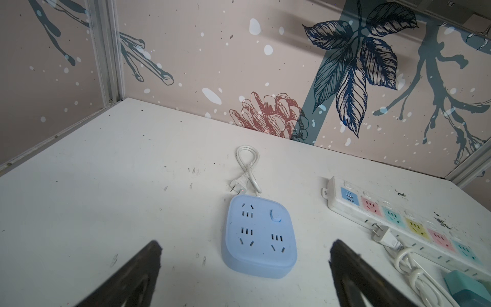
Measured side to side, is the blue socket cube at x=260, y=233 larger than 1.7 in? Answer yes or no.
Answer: Yes.
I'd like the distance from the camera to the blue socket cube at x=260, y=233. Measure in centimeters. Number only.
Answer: 23.0
